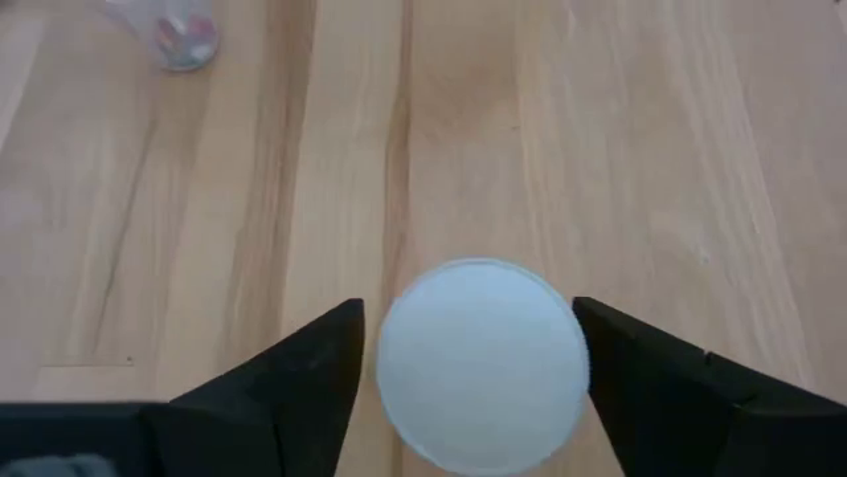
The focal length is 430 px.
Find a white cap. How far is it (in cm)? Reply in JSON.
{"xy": [483, 357], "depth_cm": 8.8}
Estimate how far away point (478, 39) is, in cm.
19.4
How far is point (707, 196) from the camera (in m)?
0.164
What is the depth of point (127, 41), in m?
0.209
